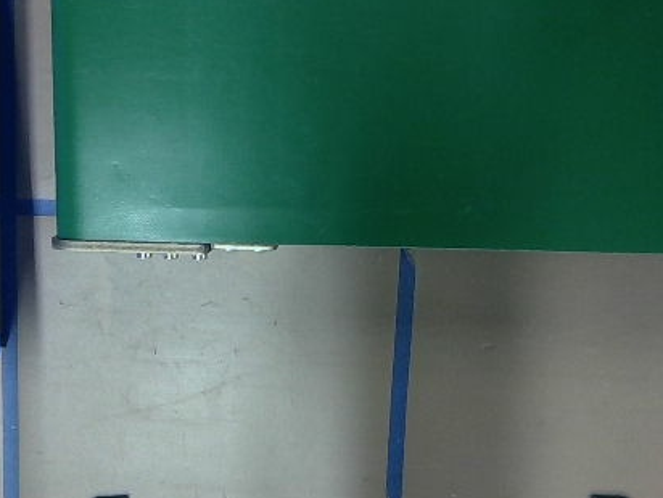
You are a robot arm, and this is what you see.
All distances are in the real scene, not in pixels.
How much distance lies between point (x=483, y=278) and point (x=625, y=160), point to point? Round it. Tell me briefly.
Straight line: 11 centimeters.

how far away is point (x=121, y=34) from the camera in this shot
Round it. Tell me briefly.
Its depth is about 36 centimeters.

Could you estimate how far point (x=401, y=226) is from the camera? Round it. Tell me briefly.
I'd estimate 37 centimeters.

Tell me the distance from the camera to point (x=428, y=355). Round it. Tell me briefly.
Close to 45 centimeters.

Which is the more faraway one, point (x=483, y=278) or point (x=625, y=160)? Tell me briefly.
Looks like point (x=483, y=278).

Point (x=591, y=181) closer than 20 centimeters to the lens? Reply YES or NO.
NO

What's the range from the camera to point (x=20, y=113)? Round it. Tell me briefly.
The depth is 43 centimeters.

